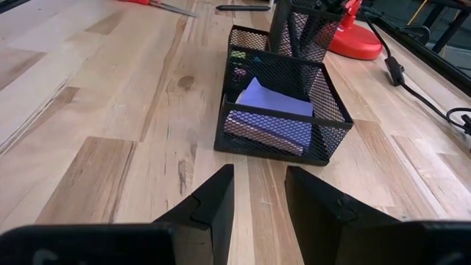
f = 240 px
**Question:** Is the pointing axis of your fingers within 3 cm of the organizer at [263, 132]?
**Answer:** Yes.

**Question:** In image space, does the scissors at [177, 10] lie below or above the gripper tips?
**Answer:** Above.

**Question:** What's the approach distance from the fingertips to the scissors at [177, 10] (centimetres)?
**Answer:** Roughly 39.8 cm.

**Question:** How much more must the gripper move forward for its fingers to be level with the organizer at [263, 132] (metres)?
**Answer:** Roughly 0.099 m.

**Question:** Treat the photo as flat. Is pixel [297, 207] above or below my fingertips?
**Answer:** Below.

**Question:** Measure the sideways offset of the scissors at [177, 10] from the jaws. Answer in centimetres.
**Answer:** Left: 12.7 cm.

